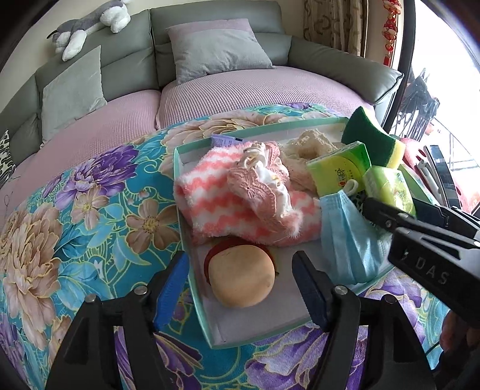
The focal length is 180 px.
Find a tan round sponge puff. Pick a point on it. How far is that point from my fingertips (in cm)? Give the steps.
Where the fingertips would meet: at (238, 254), depth ~ 13.1 cm
Tan round sponge puff: at (241, 280), depth ~ 12.0 cm
Forward = object depth - fingertip depth = 12.0 - 13.1 = -1.1 cm
Right of the fingertips ~ 0.2 cm
Down from the fingertips ~ 1.6 cm
Total distance = sqrt(forward**2 + right**2 + down**2) = sqrt((-1.1)**2 + 0.2**2 + 1.6**2) = 2.0 cm
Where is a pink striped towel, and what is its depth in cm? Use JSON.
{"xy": [209, 204], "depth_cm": 14.0}
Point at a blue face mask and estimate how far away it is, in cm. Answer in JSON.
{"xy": [344, 236], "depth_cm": 12.1}
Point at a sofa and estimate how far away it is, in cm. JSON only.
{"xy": [240, 87], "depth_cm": 44.6}
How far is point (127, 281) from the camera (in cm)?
15.1
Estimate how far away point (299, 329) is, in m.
0.124
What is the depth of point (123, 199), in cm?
21.6
